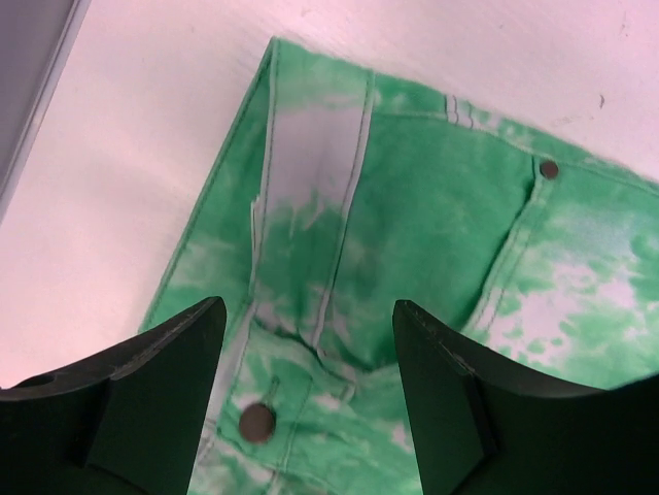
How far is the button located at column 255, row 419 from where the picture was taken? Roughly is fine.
Approximately 18cm.
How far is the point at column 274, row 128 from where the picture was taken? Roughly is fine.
Approximately 16cm.
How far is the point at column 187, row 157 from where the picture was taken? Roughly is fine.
Approximately 17cm.
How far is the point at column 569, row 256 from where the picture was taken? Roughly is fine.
Approximately 17cm.
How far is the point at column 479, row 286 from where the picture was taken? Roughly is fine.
Approximately 17cm.
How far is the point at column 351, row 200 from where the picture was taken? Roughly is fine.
Approximately 17cm.
